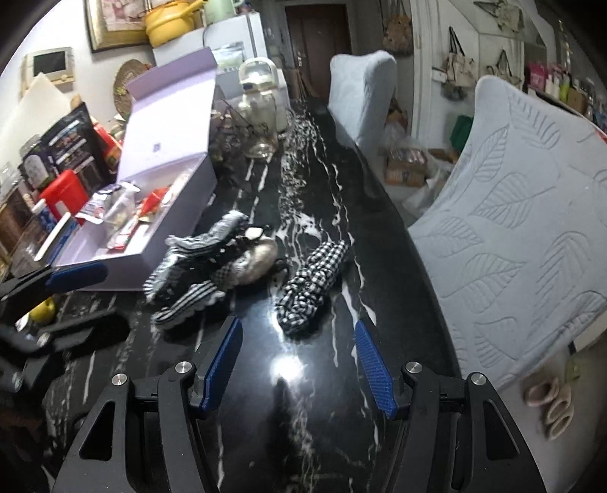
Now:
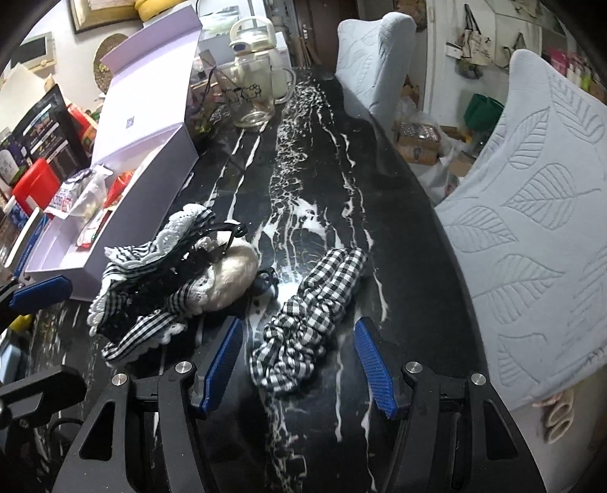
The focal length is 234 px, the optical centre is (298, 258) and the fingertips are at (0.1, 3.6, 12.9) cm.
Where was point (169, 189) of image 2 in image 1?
[197, 205]
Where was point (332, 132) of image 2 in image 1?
[324, 163]
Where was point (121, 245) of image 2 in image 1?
[179, 236]
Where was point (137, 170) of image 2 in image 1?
[171, 188]
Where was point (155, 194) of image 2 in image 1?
[189, 207]
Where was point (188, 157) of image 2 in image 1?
[210, 181]
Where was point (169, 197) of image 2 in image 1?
[197, 212]
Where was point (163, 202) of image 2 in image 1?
[192, 215]
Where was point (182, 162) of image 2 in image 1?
[206, 184]
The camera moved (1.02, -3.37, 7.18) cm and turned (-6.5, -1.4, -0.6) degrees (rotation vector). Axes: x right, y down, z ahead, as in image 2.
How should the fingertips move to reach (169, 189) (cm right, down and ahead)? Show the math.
Match in image 1: (197, 205)
Lens distortion: too large to triangulate
Depth by eye ≈ 22.4 cm
Right of the camera ≈ -14.5 cm
Down from the camera ≈ -7.7 cm
Offset = (right, down, depth) - fingertips = (-14.5, -7.7, 22.4) - (0.1, 3.6, 12.9) = (-14.6, -11.3, 9.5) cm
Is that point where the fingertips would close? no
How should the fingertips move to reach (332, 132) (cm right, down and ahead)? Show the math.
Match in image 1: (324, 163)
Lens distortion: too large to triangulate
Depth by eye ≈ 27.4 cm
Right of the camera ≈ 4.4 cm
Down from the camera ≈ -16.6 cm
Offset = (right, down, depth) - fingertips = (4.4, -16.6, 27.4) - (0.1, 3.6, 12.9) = (4.3, -20.2, 14.5) cm
Is that point where the fingertips would close? no
